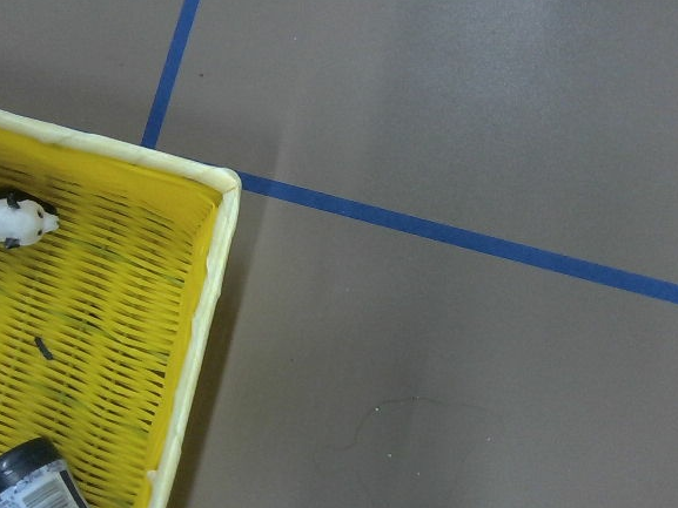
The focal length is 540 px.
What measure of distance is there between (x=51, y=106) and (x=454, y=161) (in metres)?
0.26

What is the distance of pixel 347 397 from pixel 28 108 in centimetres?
27.3

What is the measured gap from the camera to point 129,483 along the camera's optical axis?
0.32 meters

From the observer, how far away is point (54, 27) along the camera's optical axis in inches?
13.71

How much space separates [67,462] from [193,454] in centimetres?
7.4

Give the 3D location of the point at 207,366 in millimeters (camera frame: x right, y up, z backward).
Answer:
(-79, -67, -323)

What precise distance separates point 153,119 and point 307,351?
6.79 inches

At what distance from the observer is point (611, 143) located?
302mm

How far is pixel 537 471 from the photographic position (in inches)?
11.74

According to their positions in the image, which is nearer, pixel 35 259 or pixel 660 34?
pixel 660 34

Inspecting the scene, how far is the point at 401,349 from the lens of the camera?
31.0cm

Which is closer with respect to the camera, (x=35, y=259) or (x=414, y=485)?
(x=414, y=485)

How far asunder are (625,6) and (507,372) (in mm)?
216

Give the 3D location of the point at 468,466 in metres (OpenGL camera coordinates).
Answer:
(0.072, -0.119, -0.303)

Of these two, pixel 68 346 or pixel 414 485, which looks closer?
pixel 414 485

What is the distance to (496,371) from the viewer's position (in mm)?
303

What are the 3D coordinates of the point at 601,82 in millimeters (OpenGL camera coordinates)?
(147, 96, -304)

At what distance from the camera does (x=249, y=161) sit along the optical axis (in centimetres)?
32.7

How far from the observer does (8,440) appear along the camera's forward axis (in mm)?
325

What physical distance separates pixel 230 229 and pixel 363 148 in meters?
0.11

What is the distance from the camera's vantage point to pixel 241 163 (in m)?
0.33
